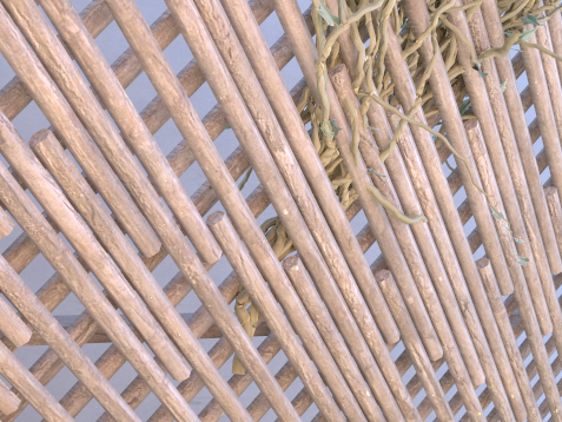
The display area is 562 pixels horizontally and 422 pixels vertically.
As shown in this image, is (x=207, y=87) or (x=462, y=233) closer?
(x=462, y=233)

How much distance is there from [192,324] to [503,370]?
876 millimetres

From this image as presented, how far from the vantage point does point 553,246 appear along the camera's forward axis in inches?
87.8

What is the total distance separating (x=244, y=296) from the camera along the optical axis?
170cm

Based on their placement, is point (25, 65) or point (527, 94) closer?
point (25, 65)

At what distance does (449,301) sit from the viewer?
202cm

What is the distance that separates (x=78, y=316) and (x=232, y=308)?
1.89 metres

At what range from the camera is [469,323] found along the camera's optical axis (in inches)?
82.3

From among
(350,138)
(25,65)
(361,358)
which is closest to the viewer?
(25,65)

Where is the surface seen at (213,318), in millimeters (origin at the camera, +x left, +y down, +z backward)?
(112, 174, -1632)

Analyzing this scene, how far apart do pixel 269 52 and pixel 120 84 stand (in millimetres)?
263

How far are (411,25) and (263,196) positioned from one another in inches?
15.2

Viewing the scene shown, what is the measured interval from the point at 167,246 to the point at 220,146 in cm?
176

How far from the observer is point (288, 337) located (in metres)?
1.73

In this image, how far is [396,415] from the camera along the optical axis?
1.98 meters

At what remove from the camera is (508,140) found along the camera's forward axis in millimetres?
2038

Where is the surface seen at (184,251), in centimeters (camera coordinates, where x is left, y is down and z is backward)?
(15, 6, -155)

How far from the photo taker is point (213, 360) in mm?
1707

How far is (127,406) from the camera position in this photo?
5.01 feet

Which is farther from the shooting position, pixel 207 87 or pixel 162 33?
pixel 207 87

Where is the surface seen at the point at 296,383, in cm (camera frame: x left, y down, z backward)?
(-5, 63, -364)

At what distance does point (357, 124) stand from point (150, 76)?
1.29 feet

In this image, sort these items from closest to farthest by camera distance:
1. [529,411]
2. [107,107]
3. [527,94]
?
[107,107] < [527,94] < [529,411]
